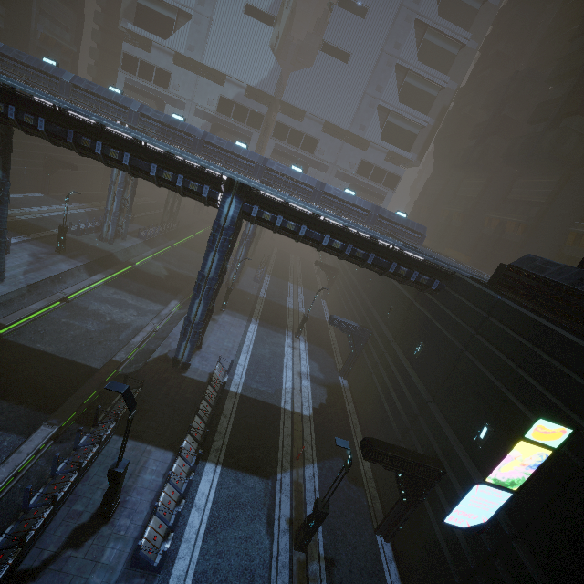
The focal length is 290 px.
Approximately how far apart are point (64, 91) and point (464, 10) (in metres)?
55.5

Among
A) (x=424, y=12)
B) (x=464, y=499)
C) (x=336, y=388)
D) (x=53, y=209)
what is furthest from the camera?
(x=424, y=12)

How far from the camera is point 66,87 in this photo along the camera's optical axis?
25562 millimetres

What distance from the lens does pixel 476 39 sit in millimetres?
47281

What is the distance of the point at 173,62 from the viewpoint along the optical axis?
46688mm

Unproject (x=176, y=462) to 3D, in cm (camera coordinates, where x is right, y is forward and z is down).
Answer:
(-491, 1242, 724)

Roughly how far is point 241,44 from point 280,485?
2269 inches

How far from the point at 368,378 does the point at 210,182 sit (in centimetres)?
1673

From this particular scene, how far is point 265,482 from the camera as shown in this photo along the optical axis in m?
13.9

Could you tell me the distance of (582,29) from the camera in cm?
2948

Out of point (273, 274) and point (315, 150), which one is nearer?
point (273, 274)

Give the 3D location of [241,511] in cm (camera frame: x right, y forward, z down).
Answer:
(-214, 1236, 929)

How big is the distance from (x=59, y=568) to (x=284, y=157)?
174 feet

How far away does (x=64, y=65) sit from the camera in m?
47.1

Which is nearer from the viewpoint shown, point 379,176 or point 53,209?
point 53,209

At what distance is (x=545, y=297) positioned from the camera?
36.9 ft

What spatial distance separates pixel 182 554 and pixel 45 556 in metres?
4.12

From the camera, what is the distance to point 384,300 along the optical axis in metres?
23.9

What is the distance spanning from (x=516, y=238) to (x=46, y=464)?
41652 millimetres

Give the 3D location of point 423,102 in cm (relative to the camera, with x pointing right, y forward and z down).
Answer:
(2180, 4828, -3131)

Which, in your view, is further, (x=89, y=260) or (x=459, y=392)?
(x=89, y=260)

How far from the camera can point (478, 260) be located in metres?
35.5

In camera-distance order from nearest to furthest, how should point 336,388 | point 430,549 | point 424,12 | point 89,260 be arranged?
point 430,549 < point 336,388 < point 89,260 < point 424,12
